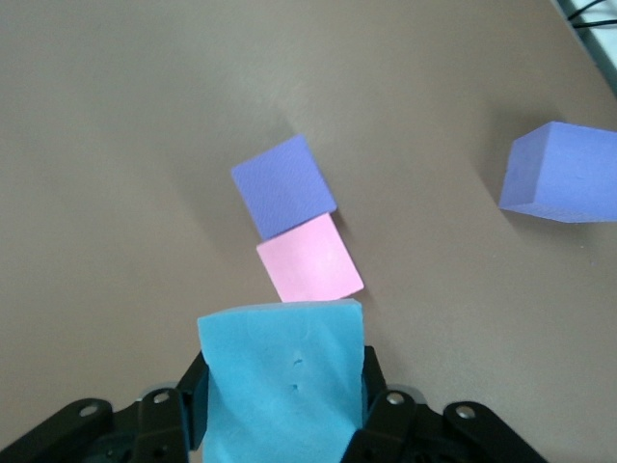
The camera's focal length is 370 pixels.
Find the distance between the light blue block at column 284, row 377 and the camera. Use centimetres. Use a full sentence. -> In this image, the depth of the light blue block at column 284, row 377 is roughly 13.4 centimetres.
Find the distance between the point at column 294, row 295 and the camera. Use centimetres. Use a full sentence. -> In this image, the depth of the point at column 294, row 295 is roughly 27.6 centimetres.
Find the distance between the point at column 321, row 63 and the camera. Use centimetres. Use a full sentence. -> In this image, the depth of the point at column 321, row 63 is roughly 32.9 centimetres.
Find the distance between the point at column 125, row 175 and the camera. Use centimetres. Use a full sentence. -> In this image, the depth of the point at column 125, row 175 is roughly 34.6 centimetres.
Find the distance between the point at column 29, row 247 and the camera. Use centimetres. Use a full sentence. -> In this image, the depth of the point at column 29, row 247 is roughly 35.5 centimetres.
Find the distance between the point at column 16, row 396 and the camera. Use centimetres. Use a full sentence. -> In this image, the depth of the point at column 16, row 396 is roughly 36.0 centimetres.
